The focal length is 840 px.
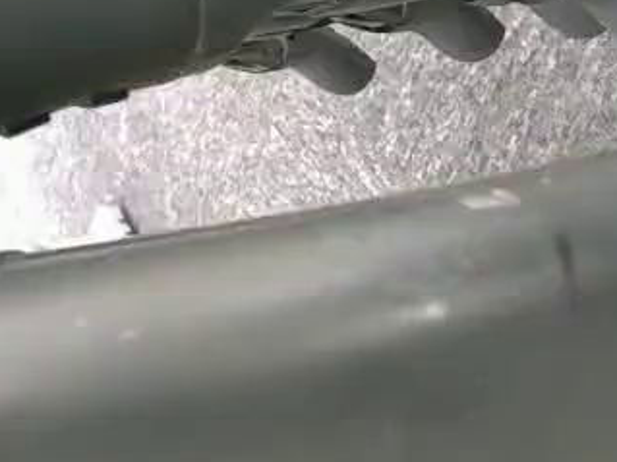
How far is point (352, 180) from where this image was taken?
3.452ft

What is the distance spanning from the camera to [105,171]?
1703 millimetres

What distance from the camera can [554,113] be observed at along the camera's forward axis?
2.548ft

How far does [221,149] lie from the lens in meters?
1.322

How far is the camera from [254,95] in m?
1.224

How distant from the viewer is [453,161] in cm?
89.9

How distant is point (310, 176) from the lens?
112.7cm

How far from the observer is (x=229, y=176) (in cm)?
130.9

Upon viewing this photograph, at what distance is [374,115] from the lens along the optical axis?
3.296 feet

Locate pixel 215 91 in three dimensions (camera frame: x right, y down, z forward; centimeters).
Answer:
(-13.5, -21.2, 131.7)
